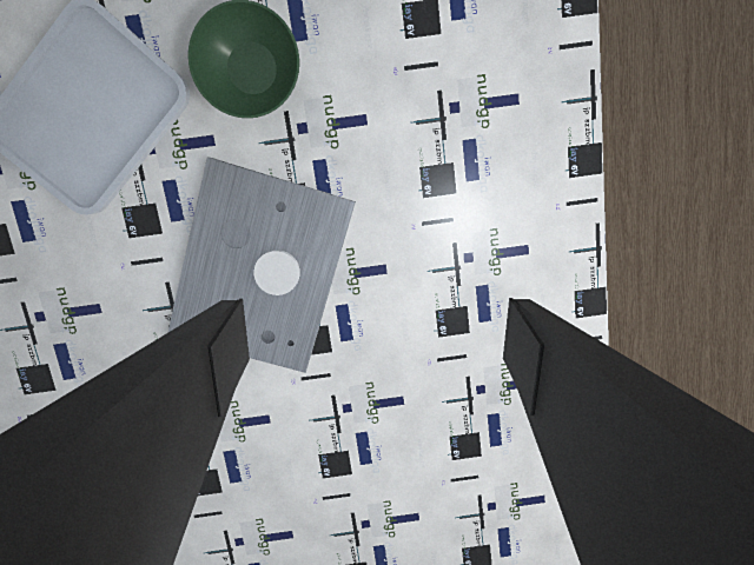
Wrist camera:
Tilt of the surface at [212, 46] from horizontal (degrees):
48
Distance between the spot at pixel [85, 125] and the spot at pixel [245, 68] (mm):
165
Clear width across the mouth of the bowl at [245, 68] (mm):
94
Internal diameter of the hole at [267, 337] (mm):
15
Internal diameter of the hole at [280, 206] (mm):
10
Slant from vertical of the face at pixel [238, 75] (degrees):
90
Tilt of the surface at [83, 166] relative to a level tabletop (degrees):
0
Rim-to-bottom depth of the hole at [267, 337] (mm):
9
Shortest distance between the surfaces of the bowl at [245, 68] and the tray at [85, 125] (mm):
23
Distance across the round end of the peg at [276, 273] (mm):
45
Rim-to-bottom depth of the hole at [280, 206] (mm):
9
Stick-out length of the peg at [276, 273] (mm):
8
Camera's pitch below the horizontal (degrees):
78
